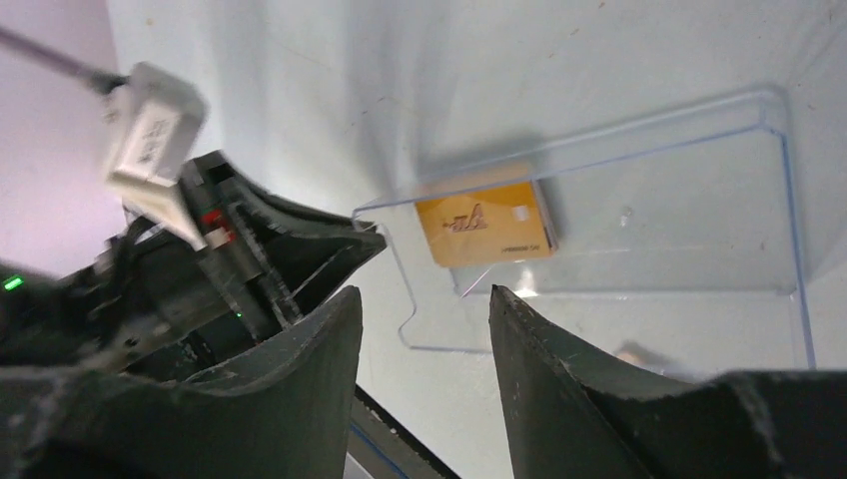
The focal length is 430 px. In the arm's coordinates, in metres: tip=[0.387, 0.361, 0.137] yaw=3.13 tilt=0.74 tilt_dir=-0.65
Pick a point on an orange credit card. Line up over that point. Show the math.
Orange credit card: at (486, 227)
Going straight down, the gripper lands at: (556, 191)
Error right in the image ≈ -0.035 m
Error up in the image ≈ -0.027 m
Image right, in the arm's axes = (cos(yaw), sin(yaw)) = (cos(3.13), sin(3.13)) = (-1.000, 0.012)
Image up, in the arm's axes = (-sin(yaw), cos(yaw)) = (-0.012, -1.000)
Move = error right × image right + error up × image up = -0.035 × (-1.000, 0.012) + (-0.027) × (-0.012, -1.000) = (0.035, 0.027) m
Target = tip + move = (0.387, 0.361) + (0.035, 0.027) = (0.422, 0.388) m
Length of the move = √(0.035² + 0.027²) = 0.044 m
Already lined up (within 0.02 m)? 0.044 ≥ 0.02, so no
